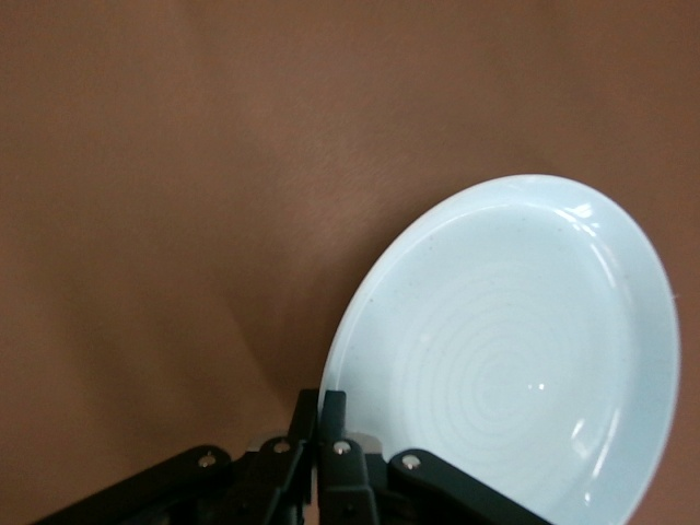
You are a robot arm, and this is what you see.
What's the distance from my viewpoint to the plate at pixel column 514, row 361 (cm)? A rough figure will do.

The depth is 18 cm.

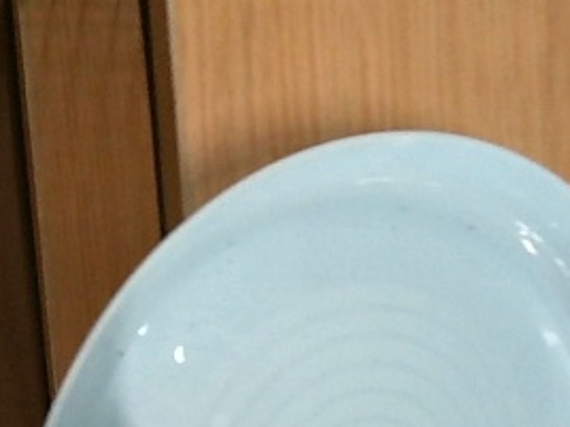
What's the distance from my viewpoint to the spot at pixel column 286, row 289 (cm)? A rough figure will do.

The depth is 19 cm.

